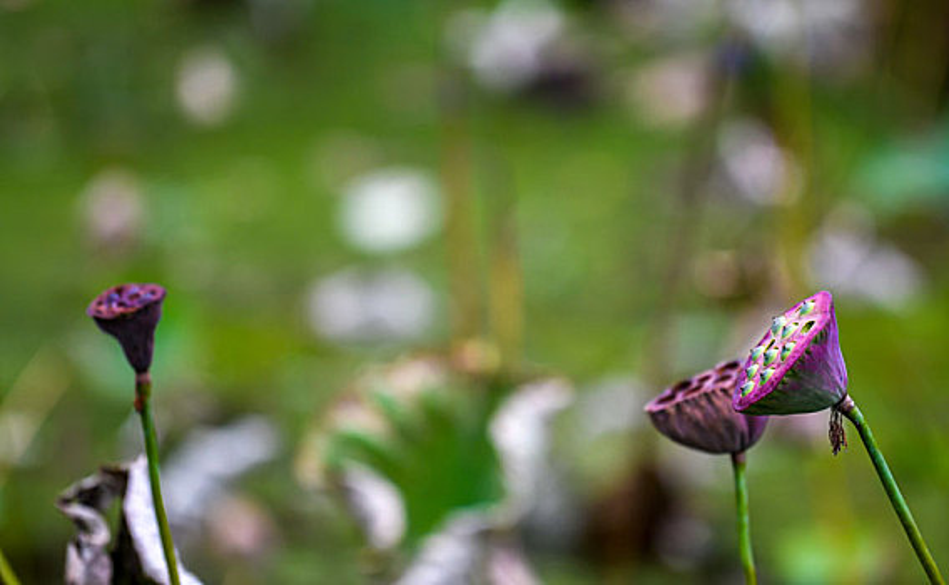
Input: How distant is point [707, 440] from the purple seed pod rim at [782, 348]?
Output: 15.5 cm
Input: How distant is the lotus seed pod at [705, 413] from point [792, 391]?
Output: 13.0 cm
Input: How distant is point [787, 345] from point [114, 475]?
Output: 57.3 cm
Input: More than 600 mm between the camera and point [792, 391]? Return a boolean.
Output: true
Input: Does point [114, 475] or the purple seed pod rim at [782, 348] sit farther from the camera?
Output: point [114, 475]
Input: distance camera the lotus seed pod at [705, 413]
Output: 121.4 cm
